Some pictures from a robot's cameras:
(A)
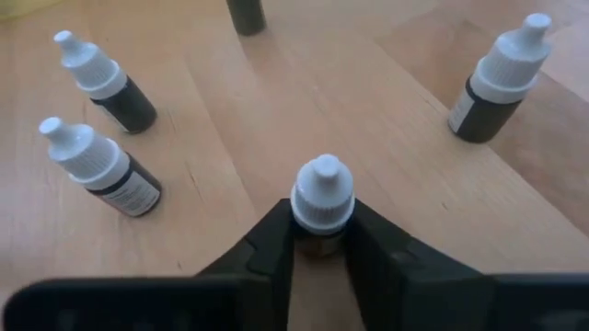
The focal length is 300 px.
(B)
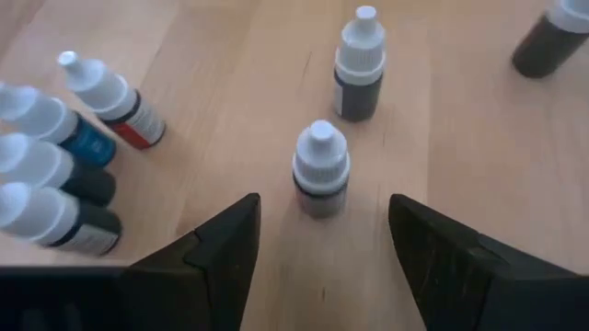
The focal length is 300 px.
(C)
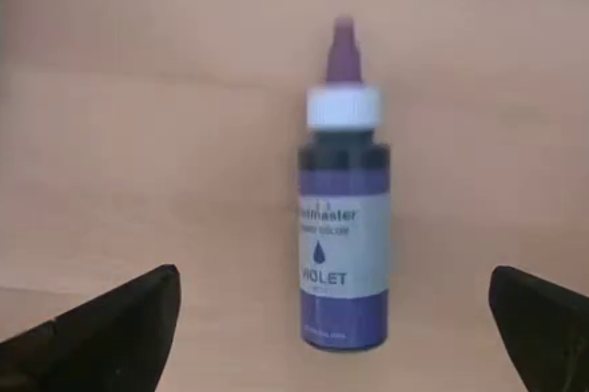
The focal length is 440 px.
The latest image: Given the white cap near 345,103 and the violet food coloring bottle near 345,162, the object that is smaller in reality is the white cap.
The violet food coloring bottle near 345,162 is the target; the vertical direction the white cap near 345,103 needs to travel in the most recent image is down.
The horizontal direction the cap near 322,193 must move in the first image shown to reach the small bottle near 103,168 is left.
